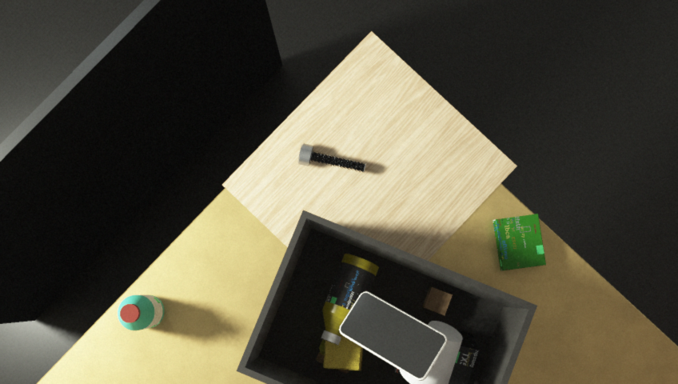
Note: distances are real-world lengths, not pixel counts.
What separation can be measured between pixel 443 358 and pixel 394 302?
0.23 metres

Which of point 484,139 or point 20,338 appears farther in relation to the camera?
point 20,338

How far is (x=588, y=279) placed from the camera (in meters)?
1.58

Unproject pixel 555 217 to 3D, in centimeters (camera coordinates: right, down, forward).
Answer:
(59.2, 6.9, 248.4)

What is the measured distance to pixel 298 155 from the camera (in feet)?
5.27

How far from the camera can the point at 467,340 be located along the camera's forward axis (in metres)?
1.48

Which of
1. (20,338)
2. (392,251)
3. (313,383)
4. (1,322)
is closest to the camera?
(392,251)

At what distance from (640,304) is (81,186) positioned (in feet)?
4.92

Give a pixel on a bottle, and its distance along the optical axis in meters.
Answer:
(346, 293), 1.431 meters

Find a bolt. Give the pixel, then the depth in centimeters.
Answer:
(311,155), 157.9 centimeters

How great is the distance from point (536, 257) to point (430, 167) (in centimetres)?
23.9

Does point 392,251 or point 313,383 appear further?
point 313,383

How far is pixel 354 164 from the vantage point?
5.181 ft

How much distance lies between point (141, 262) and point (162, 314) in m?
0.94

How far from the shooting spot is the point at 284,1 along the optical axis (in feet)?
8.37

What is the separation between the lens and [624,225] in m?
2.48

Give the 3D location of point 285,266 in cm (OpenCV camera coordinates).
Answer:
(-8.0, 11.3, 136.7)

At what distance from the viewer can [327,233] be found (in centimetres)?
154.3

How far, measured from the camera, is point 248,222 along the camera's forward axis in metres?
1.60
